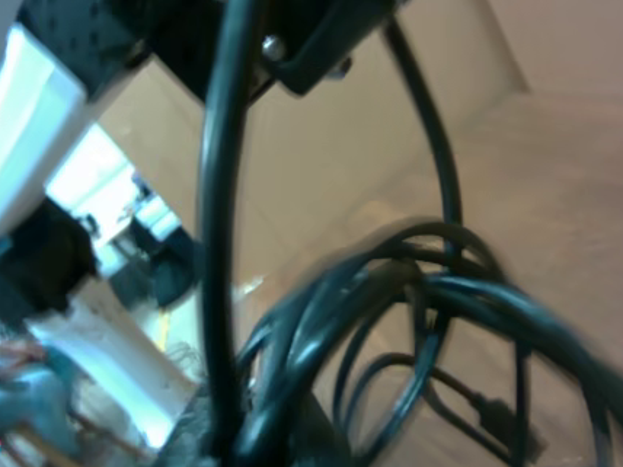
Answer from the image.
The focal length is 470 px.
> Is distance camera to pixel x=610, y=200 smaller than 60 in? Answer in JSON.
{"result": true}
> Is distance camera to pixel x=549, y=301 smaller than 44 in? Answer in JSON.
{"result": true}
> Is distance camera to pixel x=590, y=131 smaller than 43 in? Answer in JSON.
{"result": true}
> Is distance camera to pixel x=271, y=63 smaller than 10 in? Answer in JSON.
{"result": true}
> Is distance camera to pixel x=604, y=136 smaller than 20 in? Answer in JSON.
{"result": false}
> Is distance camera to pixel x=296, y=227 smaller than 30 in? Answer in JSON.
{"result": false}
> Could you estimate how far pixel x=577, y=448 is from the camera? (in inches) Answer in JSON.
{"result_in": 17.0}
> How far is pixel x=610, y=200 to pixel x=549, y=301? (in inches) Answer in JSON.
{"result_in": 7.2}
